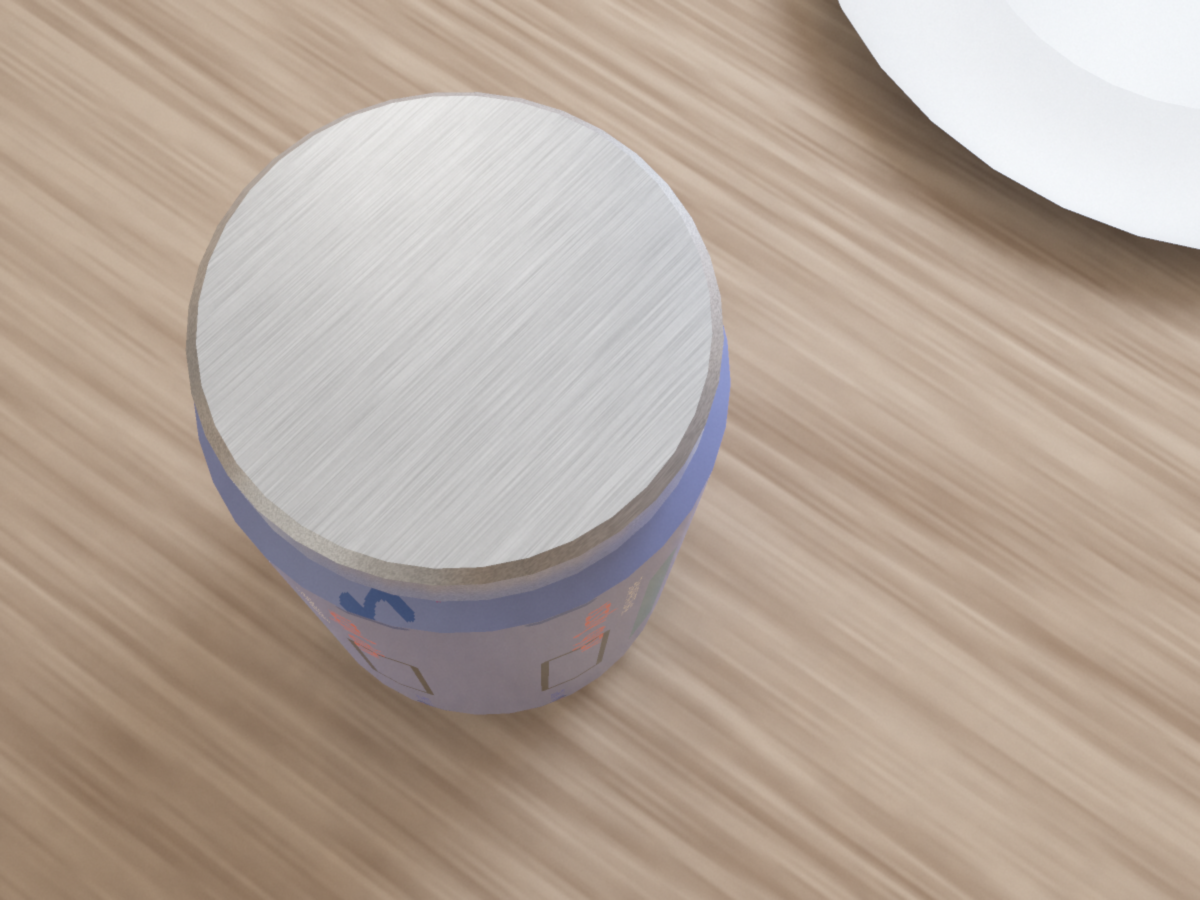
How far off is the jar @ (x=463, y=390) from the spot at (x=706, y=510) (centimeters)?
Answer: Around 14.3cm.
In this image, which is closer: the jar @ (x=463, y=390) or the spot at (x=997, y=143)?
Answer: The jar @ (x=463, y=390) is closest.
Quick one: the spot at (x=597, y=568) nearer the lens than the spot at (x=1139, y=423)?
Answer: yes
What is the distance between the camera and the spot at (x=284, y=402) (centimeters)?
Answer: Approximately 18.7cm.
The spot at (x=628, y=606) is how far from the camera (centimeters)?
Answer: Maybe 23.3cm.
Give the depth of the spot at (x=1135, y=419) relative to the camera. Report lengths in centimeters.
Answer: Roughly 33.4cm from the viewpoint.
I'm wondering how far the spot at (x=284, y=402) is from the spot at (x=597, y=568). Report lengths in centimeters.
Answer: I'd say 5.3cm.
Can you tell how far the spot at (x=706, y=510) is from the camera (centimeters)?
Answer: About 32.2cm.
